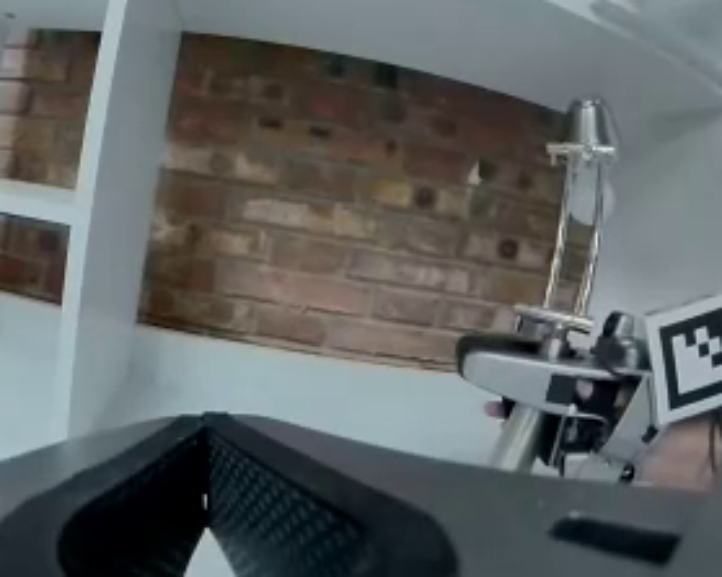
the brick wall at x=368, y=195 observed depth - 23.9 inches.
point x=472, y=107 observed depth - 24.6 inches.
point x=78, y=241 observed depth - 9.2 inches.
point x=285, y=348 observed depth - 24.7 inches.
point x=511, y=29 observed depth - 14.7 inches.
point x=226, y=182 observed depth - 21.2 inches.
